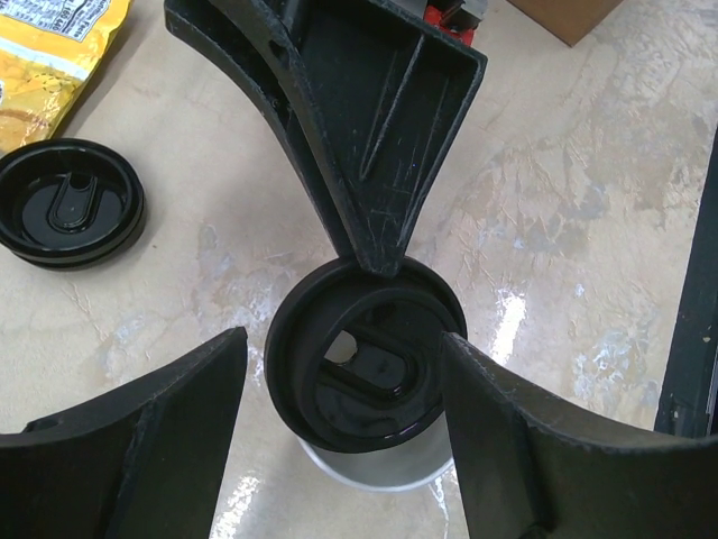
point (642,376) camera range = 295 mm.
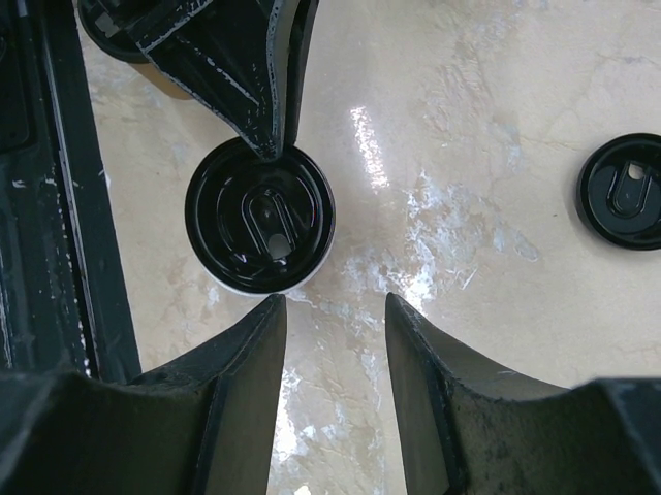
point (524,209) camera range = 331 mm.
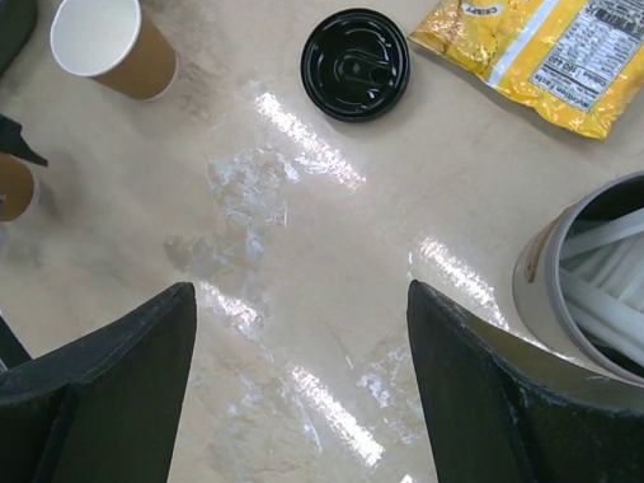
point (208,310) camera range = 450 mm.
